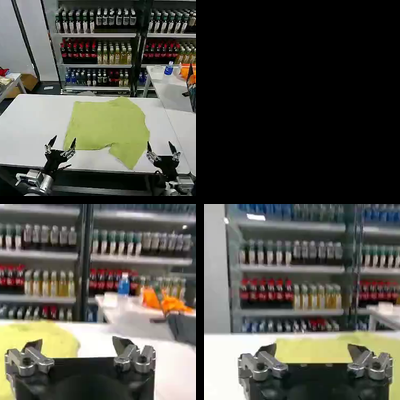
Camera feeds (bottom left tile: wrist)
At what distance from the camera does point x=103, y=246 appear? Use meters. 1.49 m
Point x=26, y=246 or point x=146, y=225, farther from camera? point x=146, y=225
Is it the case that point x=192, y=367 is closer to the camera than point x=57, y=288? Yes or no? yes
